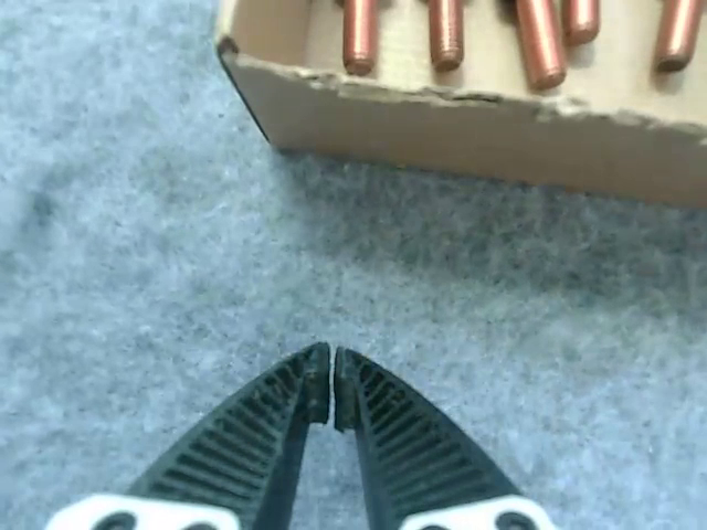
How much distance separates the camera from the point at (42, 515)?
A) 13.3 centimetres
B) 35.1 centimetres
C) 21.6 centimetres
A) 13.3 centimetres

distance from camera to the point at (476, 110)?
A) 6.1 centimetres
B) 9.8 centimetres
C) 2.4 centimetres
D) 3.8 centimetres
B) 9.8 centimetres

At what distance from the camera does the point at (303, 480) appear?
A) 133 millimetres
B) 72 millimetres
A) 133 millimetres

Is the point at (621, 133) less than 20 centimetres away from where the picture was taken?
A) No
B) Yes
B) Yes

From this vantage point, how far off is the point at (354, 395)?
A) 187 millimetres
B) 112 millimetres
B) 112 millimetres

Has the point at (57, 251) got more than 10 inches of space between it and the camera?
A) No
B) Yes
A) No

